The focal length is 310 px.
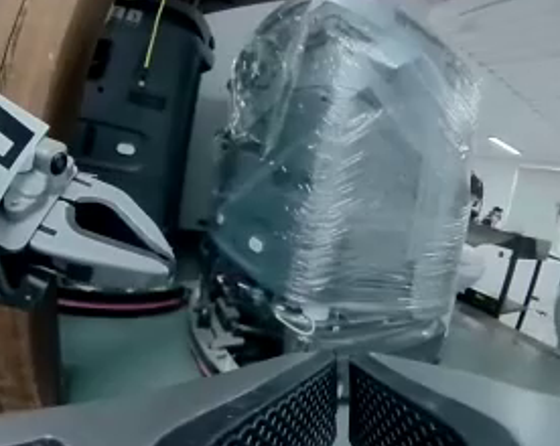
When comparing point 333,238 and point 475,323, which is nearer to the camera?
point 333,238

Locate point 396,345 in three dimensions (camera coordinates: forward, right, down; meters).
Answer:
(0.797, 0.318, 0.354)

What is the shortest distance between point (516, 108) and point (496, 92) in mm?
602

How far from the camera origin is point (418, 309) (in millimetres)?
792

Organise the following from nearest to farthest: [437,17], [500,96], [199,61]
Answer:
[199,61], [437,17], [500,96]

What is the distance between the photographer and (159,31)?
0.86 m

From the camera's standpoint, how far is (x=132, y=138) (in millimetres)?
926

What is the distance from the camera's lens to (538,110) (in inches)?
137.93

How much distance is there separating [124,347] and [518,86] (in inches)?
189.81

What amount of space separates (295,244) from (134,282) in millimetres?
446

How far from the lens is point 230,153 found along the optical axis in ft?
2.91

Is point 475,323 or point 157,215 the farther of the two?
point 475,323

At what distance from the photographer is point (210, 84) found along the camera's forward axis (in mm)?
1669

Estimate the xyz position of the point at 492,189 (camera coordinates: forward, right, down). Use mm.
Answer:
(5214, 4240, -645)

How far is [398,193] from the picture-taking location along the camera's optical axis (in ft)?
2.22

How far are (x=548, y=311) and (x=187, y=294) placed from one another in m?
4.03

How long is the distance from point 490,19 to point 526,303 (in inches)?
99.13

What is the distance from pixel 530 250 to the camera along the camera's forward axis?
157.5cm

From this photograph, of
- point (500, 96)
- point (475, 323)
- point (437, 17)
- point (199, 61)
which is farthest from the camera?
point (500, 96)

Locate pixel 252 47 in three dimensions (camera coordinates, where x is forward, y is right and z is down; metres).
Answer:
(0.827, -0.095, -0.508)

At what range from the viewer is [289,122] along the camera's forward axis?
67.8 cm

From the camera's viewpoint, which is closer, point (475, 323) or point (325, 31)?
point (325, 31)

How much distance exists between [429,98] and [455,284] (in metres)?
0.60
